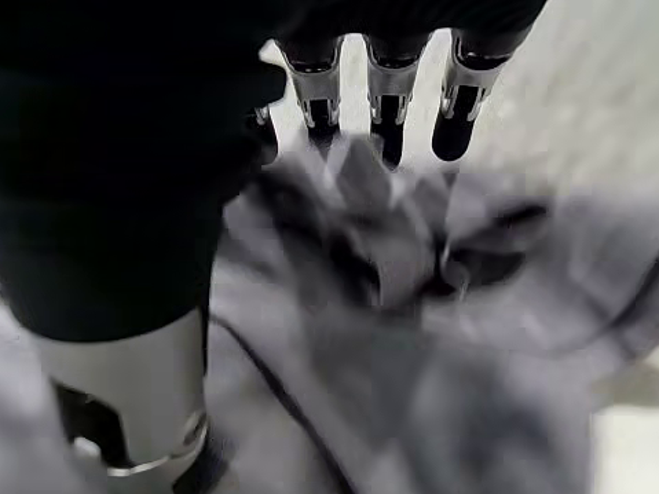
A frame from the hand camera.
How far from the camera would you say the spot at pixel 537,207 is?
Approximately 17 centimetres.

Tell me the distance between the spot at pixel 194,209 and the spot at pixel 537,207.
Roughly 15 centimetres in a straight line.

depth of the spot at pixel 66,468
Looks like 15 centimetres.

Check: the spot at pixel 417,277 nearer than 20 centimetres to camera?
yep

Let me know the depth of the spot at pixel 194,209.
6 centimetres, roughly.

